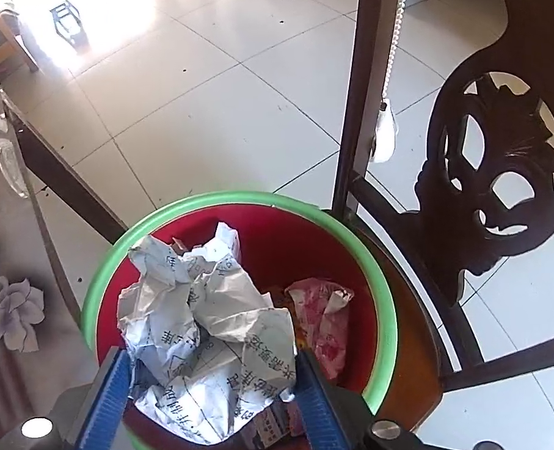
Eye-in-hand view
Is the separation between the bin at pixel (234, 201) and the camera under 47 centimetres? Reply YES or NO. YES
